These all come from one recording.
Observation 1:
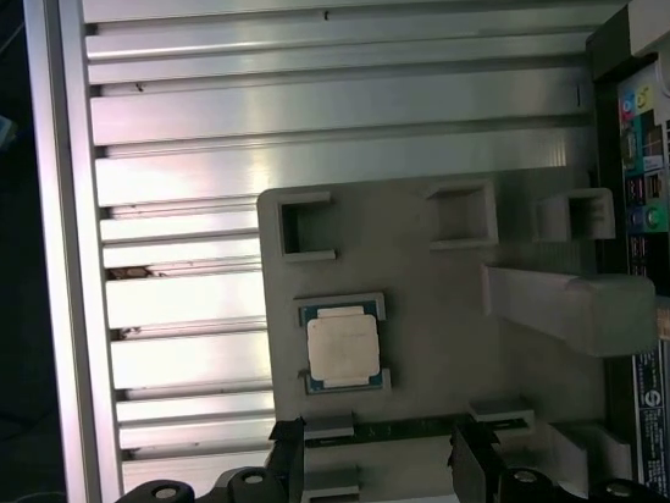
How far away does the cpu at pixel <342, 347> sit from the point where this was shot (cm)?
Approx. 29.5 centimeters

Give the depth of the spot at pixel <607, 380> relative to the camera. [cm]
Approx. 30.7 centimeters

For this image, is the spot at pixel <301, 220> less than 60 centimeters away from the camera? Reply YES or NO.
YES

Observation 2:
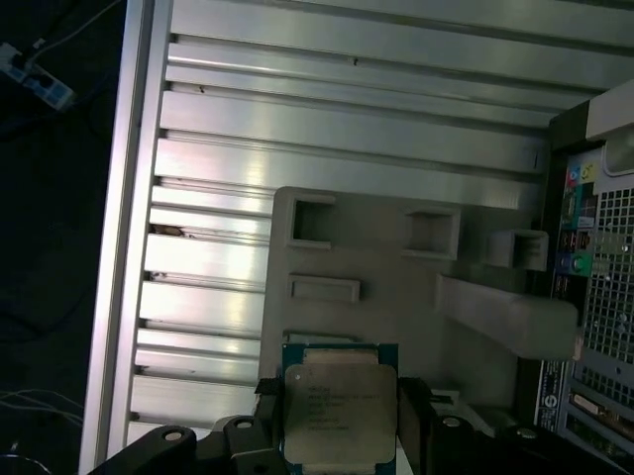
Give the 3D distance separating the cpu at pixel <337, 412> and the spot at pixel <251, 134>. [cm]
Approx. 24.5 centimeters

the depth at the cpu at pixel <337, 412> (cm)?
Approx. 14.3 centimeters

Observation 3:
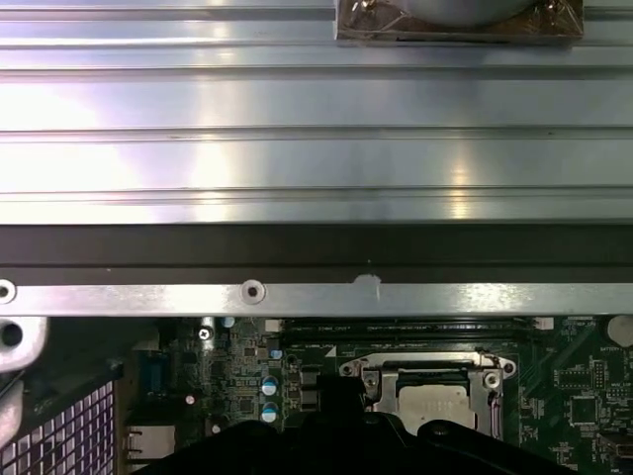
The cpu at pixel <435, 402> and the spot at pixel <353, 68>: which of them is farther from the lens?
The spot at pixel <353, 68>

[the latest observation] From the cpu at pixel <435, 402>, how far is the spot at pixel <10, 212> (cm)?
Approx. 29.7 centimeters

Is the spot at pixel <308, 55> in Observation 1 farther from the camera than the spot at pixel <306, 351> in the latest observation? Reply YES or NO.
YES

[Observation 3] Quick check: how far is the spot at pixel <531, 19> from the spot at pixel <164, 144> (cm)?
Approx. 25.5 centimeters

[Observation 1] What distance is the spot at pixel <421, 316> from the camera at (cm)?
Approx. 31.0 centimeters

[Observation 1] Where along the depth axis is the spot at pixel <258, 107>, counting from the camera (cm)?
Approx. 31.4 centimeters

